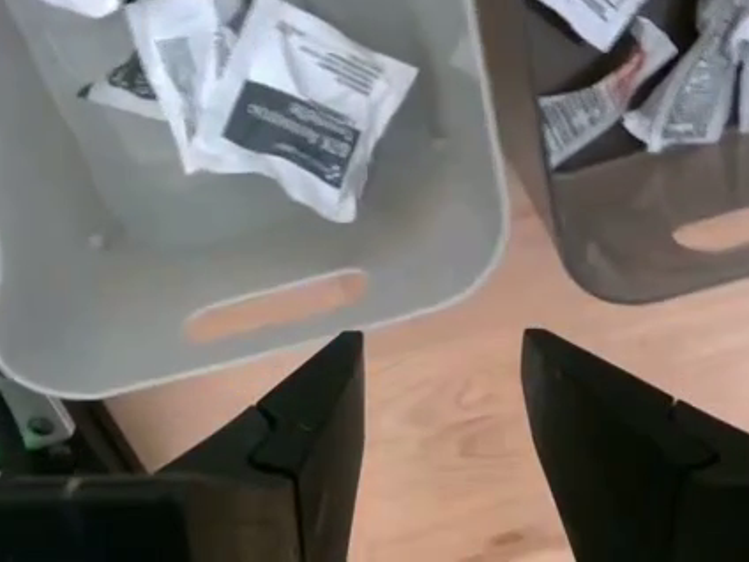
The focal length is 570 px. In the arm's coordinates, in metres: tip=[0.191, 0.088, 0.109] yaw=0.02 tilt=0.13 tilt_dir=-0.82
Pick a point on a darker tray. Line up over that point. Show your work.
Darker tray: at (613, 244)
Spot straight below the gripper: (386, 167)
Gap right in the picture ≈ 0.065 m
Gap up in the picture ≈ -0.009 m
Picture right, in the arm's axes = (cos(yaw), sin(yaw)) = (cos(0.02), sin(0.02)) = (1.000, 0.020)
Picture up, in the arm's axes = (-sin(yaw), cos(yaw)) = (-0.020, 1.000)
Move = gap right * picture right + gap up * picture up = 0.065 * (1.000, 0.020) + (-0.009) * (-0.020, 1.000) = (0.065, -0.008) m
Target = tip + move = (0.191, 0.088) + (0.065, -0.008) = (0.256, 0.080) m
Distance to move = sqrt(0.065^2 + (-0.008)^2) = 0.065 m
Lined up to begin with (within 0.02 m)? 0.065 >= 0.02, so no
